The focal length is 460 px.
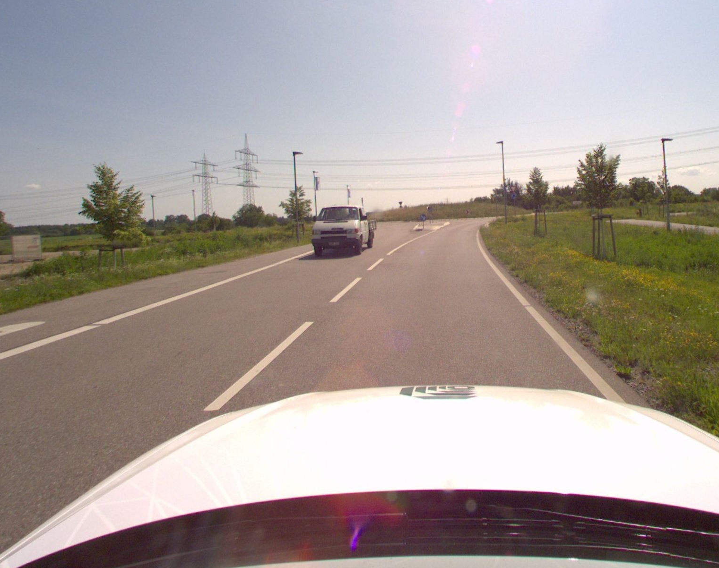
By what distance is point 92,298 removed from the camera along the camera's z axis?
11.0 meters

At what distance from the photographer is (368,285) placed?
9916mm

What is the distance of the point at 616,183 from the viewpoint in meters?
14.1

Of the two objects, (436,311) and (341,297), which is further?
(341,297)

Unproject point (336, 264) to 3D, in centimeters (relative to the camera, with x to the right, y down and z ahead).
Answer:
(-62, -62, 1452)

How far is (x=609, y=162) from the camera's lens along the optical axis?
14.2m

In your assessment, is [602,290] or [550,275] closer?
[602,290]

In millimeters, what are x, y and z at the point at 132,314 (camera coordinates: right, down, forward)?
(-3654, 421, 8447)

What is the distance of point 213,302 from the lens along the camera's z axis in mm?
9021

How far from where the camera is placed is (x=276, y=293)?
32.0 feet

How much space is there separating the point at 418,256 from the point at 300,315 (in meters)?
8.72

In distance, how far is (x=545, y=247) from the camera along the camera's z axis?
15011 mm

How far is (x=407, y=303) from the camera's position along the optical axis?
784 cm

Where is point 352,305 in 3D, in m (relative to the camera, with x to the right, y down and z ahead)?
(-0.05, 0.34, 7.85)

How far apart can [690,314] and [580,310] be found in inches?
57.6

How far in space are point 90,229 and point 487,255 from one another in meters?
12.8

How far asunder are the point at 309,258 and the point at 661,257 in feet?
38.3

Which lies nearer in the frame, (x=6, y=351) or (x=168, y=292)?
(x=6, y=351)

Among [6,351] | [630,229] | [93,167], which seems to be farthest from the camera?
[630,229]

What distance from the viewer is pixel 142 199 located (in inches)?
687

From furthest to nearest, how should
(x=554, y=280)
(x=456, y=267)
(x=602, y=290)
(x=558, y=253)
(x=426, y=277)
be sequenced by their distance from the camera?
(x=558, y=253), (x=456, y=267), (x=426, y=277), (x=554, y=280), (x=602, y=290)

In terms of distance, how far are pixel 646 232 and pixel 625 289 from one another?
59.4ft

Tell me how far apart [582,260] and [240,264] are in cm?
1099
